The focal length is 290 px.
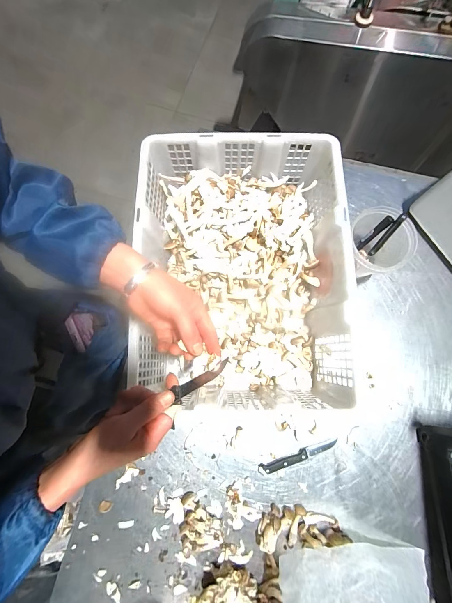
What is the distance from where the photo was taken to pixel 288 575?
450 mm

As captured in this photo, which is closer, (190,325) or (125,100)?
(190,325)

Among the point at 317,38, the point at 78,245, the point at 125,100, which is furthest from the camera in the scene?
the point at 125,100

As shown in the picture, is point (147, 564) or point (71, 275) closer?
point (71, 275)

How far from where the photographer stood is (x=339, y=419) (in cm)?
57.0

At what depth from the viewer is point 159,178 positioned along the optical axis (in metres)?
0.56

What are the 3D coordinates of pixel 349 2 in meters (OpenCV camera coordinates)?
(0.338, -0.819, 0.781)

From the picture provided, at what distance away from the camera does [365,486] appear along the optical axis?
0.56 meters

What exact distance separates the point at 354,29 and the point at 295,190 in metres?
0.61

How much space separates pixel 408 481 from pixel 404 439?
80 millimetres

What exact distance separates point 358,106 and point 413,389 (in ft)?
2.97

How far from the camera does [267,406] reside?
1.864 feet

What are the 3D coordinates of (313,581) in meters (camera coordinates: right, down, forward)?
(0.134, 0.428, 0.440)

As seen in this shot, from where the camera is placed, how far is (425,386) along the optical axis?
1.994ft

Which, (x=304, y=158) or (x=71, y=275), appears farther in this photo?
(x=304, y=158)

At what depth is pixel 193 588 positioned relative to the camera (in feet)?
1.68

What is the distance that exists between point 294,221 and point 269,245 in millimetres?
82

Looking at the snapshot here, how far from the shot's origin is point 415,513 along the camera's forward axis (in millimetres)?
567

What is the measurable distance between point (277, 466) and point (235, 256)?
41.5 centimetres

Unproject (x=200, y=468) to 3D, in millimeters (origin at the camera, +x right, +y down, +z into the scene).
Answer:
(-50, 322, 554)

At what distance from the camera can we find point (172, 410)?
0.34 m

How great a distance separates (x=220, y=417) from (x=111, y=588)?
0.34m

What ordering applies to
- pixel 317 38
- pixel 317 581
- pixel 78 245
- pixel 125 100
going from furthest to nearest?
pixel 125 100 > pixel 317 38 > pixel 317 581 > pixel 78 245
